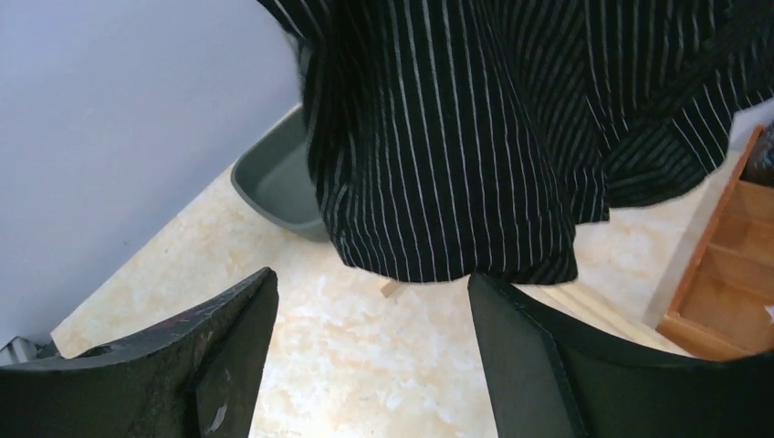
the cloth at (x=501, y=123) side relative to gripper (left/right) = right
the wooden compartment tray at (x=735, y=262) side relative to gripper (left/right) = right
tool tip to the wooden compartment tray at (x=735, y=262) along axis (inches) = 4.6
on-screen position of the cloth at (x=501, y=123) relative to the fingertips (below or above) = above
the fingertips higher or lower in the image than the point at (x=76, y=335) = higher
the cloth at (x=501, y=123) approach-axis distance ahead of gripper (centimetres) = 2.2
